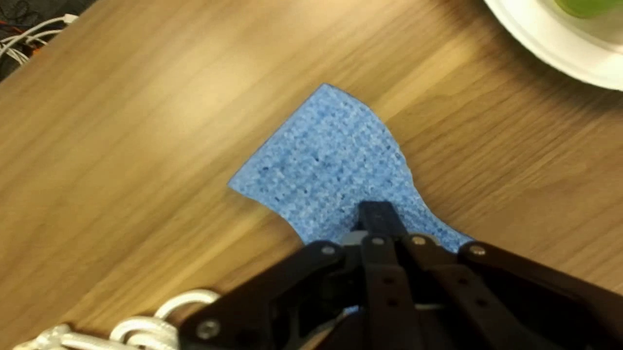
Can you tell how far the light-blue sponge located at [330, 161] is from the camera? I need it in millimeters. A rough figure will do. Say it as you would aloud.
one hundred sixty-nine millimetres
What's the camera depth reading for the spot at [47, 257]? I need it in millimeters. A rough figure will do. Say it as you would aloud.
one hundred eighty millimetres
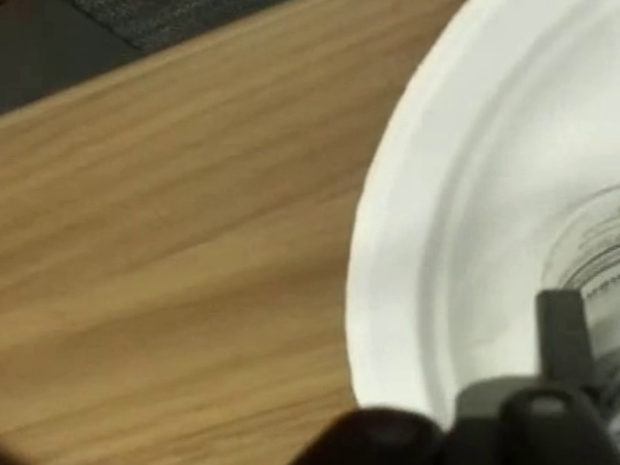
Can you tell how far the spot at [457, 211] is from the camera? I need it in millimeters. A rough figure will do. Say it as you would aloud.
two hundred nineteen millimetres
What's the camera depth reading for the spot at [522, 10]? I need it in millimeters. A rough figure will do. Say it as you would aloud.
one hundred ninety-two millimetres
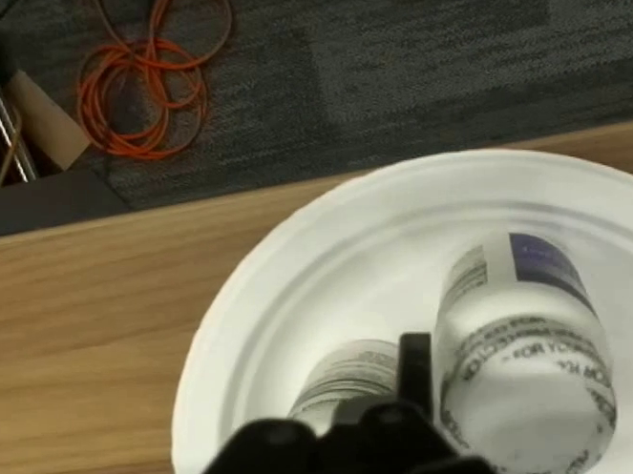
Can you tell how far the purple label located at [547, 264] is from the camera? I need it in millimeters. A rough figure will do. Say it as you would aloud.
one hundred eighty-seven millimetres
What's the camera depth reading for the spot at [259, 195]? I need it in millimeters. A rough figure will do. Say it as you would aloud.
two hundred forty-two millimetres
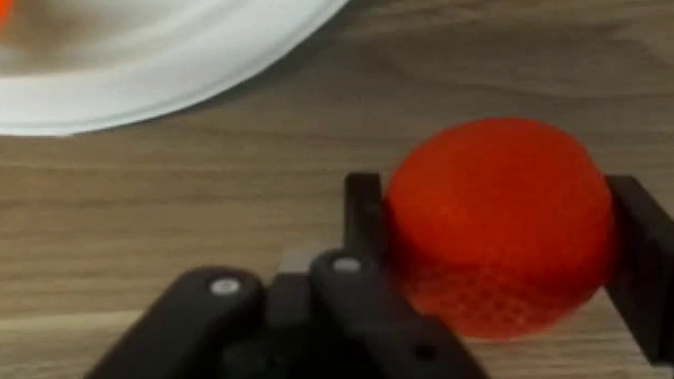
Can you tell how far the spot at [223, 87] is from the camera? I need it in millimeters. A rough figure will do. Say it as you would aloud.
one hundred ninety-four millimetres
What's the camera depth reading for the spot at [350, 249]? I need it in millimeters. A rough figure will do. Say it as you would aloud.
one hundred thirty-two millimetres
